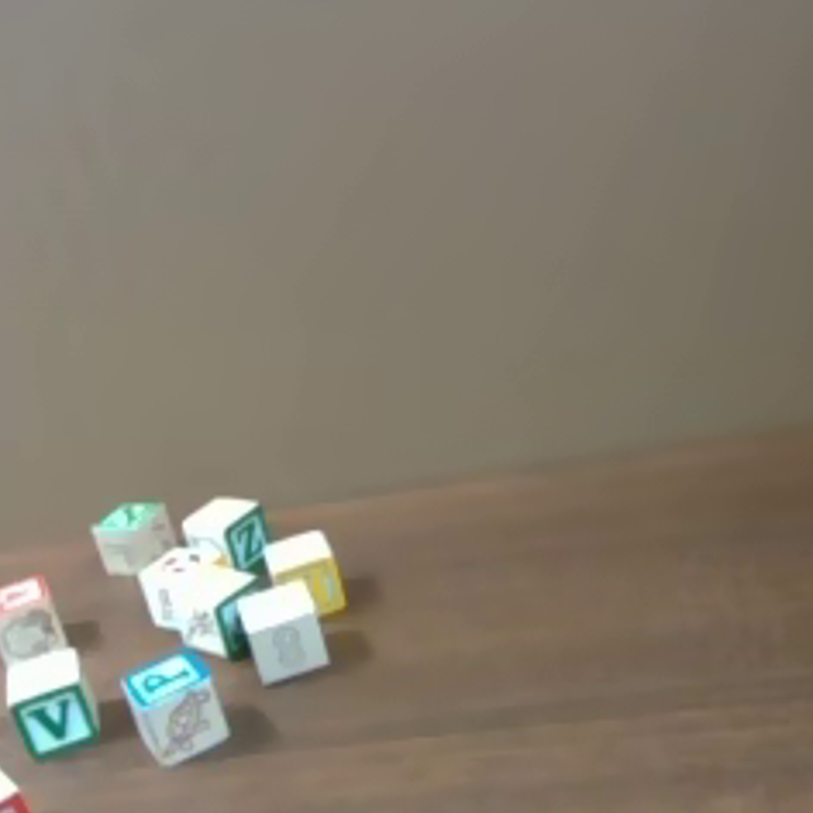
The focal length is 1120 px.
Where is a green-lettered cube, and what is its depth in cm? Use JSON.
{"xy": [49, 694], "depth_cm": 45.4}
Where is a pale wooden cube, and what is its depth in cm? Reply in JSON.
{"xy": [277, 611], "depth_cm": 47.7}
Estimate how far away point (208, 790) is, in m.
0.420
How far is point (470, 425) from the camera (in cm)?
63.3
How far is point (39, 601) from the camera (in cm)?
52.7
